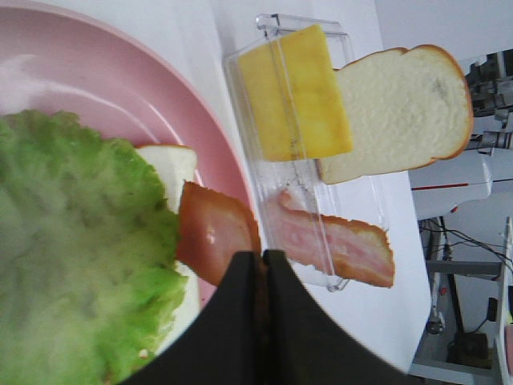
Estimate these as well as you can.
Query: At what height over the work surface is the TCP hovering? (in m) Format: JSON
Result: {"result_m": 0.104}
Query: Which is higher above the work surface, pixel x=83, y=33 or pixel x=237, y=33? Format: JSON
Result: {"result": "pixel x=83, y=33"}
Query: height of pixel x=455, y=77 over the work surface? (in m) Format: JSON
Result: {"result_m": 0.131}
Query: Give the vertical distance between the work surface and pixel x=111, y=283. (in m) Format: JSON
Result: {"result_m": 0.031}
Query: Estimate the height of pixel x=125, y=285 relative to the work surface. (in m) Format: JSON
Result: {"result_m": 0.031}
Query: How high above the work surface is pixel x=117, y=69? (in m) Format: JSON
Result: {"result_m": 0.019}
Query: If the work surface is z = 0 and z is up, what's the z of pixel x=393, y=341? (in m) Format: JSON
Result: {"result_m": 0.000}
